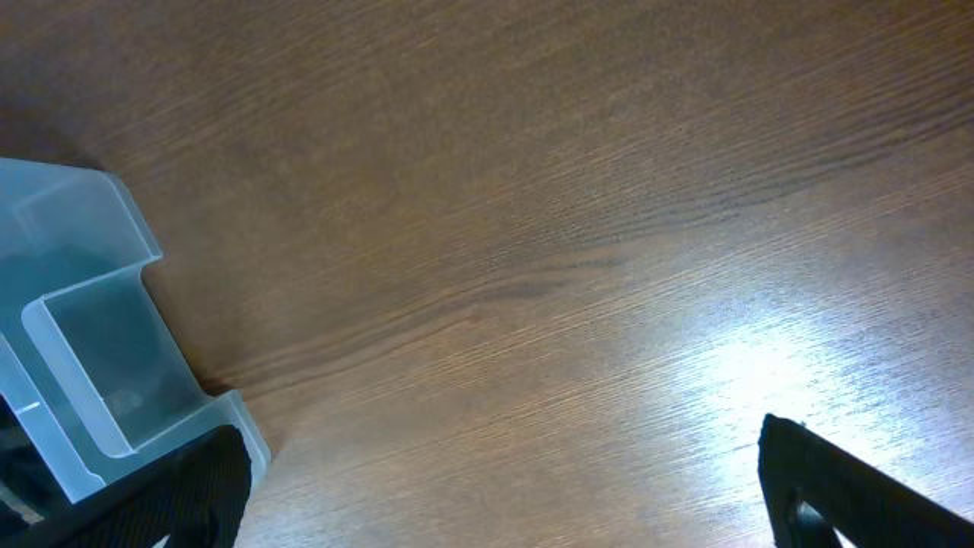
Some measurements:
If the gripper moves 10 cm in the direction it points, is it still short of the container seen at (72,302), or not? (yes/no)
Yes
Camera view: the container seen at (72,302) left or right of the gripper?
Left
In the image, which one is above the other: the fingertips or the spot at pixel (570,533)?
The fingertips
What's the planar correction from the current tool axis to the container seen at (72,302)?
Left: 22.9 cm, then down: 5.7 cm
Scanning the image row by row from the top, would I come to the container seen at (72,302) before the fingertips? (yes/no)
Yes
